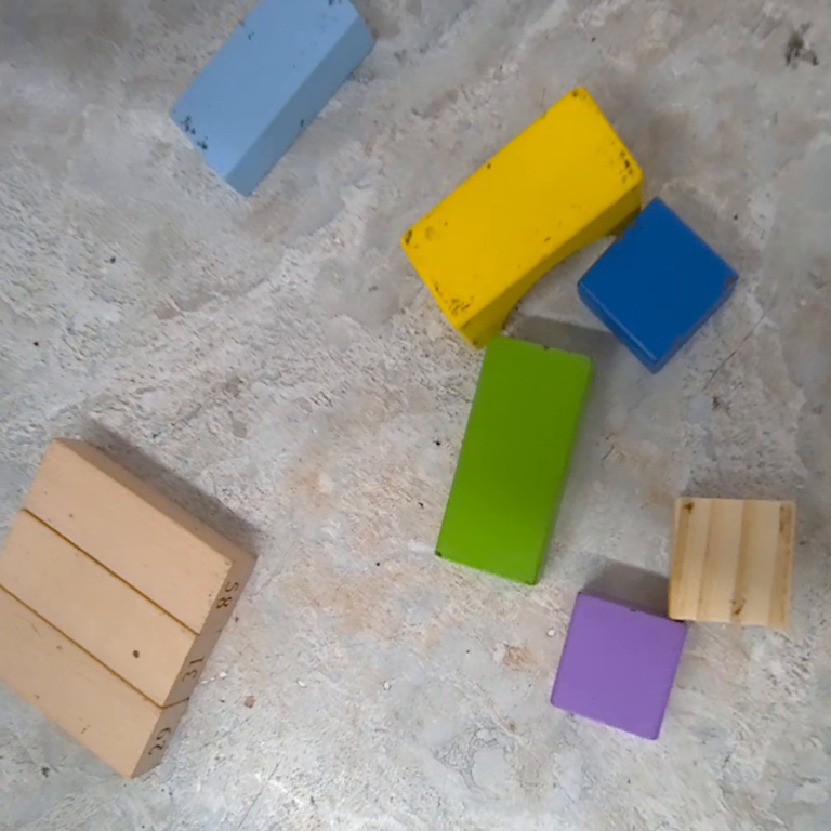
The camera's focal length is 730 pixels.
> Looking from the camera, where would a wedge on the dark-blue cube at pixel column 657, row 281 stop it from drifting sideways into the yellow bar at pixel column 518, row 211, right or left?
left
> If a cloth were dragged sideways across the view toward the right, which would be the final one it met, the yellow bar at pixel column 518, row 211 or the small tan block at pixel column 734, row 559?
the small tan block
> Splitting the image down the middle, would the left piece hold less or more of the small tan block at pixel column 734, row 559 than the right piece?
less
